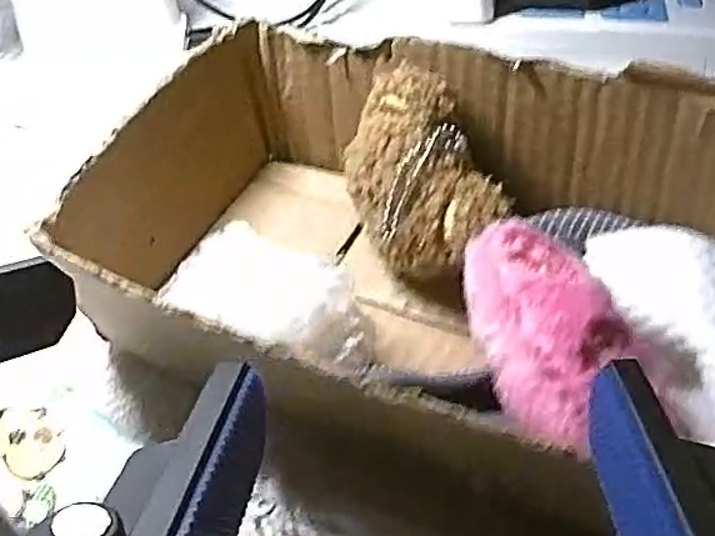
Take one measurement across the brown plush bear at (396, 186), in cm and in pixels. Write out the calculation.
Physical size: about 4.4 cm
Edges: (356, 208), (467, 149)
Size in pixels = sqrt((467 - 356)^2 + (208 - 149)^2) = 126 px
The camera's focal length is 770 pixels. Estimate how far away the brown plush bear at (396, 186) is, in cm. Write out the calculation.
Depth = focal length * physical size / size in pixels = 770 * 4.4 / 126 = 26.9 cm
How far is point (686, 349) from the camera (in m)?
0.18
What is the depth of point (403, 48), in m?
0.27
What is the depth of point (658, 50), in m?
0.36
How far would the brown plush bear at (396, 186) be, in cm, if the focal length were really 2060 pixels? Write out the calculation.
Depth = focal length * physical size / size in pixels = 2060 * 4.4 / 126 = 71.9 cm
